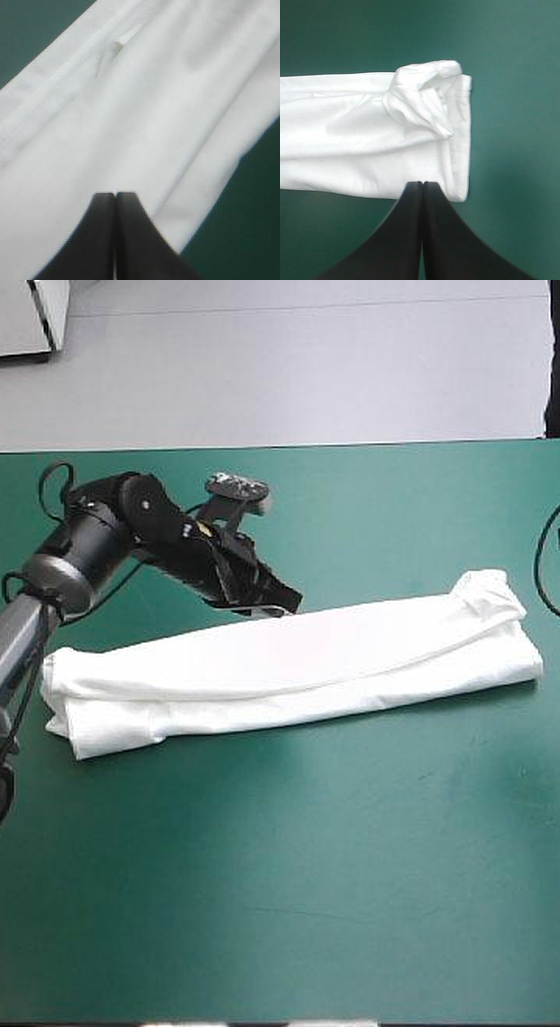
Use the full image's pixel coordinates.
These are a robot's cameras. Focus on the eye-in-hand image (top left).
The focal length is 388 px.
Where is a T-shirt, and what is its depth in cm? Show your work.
Location: (125, 98)
Edge pixels: (37, 57), (196, 230)
Size in the image = √((196 - 37)² + (230 - 57)²) = 235 px
Real size ≈ 14.6 cm
Distance from the camera = focal length · real size / size in the image = 388 · 14.6 / 235 = 24.1 cm
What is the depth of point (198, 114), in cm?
26.0
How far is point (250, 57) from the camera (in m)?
0.28
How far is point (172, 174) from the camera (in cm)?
24.7
